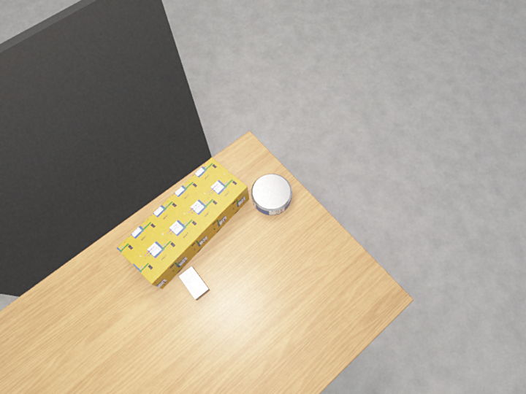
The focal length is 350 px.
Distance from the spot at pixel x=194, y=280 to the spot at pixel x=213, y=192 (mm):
172
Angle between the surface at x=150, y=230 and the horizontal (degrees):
0
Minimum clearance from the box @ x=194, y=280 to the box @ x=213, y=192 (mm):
11
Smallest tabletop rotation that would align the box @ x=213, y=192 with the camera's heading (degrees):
44
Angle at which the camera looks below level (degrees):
68
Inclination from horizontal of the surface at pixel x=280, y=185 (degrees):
0
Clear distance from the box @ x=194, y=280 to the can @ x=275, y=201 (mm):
175
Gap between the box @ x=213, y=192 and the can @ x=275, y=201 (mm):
5
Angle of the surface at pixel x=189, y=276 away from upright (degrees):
90
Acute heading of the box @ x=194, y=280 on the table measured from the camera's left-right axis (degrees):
51
